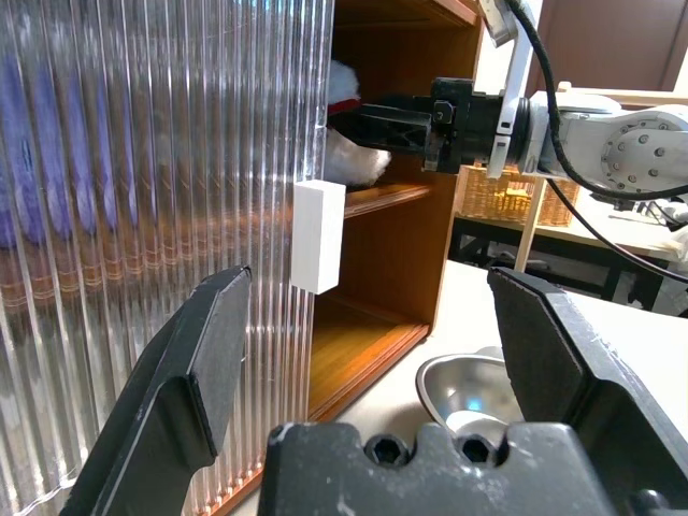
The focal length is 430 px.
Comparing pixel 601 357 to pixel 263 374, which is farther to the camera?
pixel 263 374

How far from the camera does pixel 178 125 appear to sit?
0.483ft

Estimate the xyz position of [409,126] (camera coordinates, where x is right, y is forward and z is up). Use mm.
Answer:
(45, 296, 93)

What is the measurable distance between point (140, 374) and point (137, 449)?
0.52 inches

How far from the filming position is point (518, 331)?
9.2 cm

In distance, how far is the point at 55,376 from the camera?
0.439 ft

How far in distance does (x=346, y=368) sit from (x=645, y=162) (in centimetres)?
27.4

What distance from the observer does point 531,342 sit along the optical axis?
85 mm

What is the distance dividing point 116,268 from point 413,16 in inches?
12.10

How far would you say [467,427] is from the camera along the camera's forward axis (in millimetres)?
332

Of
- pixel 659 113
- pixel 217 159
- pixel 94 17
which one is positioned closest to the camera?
pixel 94 17

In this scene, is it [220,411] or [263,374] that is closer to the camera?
[220,411]

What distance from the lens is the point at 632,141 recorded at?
0.259 metres

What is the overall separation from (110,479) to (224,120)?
0.446 feet

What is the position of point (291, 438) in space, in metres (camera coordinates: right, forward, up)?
(-0.008, 0.062, -0.027)

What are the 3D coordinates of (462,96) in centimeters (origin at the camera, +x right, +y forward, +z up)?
(8.1, 28.8, 11.2)

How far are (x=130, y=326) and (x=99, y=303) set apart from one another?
0.050ft

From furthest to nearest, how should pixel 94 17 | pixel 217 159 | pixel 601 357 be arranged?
pixel 217 159 > pixel 94 17 > pixel 601 357

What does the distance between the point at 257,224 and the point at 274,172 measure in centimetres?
2.5

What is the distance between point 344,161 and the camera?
1.013 ft

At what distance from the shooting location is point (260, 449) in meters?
0.247

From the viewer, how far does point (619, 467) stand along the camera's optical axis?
66mm
